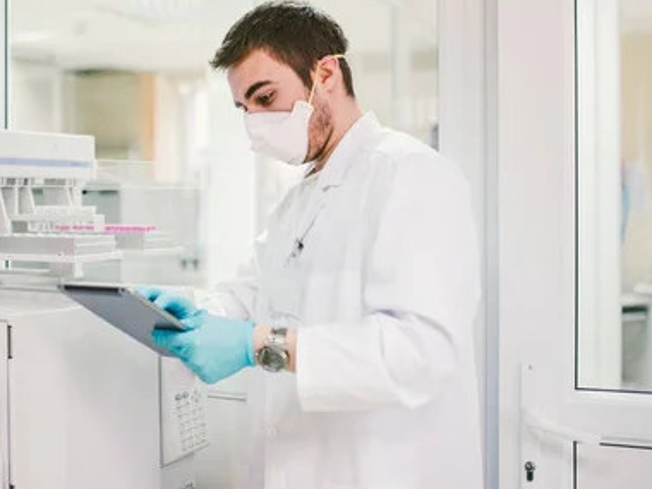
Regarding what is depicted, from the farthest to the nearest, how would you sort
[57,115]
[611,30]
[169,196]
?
[57,115] → [169,196] → [611,30]

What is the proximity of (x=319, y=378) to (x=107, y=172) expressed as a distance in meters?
1.07

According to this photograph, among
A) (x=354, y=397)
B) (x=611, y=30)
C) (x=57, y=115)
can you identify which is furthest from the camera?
(x=57, y=115)

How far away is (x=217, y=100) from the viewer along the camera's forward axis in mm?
2333

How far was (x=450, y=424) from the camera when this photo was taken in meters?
1.36

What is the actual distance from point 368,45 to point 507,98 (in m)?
2.33

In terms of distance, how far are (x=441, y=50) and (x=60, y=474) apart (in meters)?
1.12

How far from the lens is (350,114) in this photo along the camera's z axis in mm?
1450

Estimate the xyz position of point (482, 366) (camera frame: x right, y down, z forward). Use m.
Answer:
(0.32, 0.25, 1.69)

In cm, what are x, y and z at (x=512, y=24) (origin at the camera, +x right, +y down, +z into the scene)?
(37, -44, 159)

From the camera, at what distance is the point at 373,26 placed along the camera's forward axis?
12.9 ft

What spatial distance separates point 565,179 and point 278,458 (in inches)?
30.1

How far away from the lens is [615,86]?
5.49 ft

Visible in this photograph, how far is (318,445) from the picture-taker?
1.36m

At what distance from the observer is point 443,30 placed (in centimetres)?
170

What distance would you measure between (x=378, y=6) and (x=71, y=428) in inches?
118

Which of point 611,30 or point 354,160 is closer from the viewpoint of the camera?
point 354,160

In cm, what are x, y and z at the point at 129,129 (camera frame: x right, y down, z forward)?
(-97, -57, 386)

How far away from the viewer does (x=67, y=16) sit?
436cm

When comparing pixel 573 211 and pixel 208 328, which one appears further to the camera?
pixel 573 211

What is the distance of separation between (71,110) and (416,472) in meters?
2.68

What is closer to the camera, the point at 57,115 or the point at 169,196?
the point at 169,196

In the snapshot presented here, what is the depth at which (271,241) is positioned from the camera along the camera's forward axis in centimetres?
154
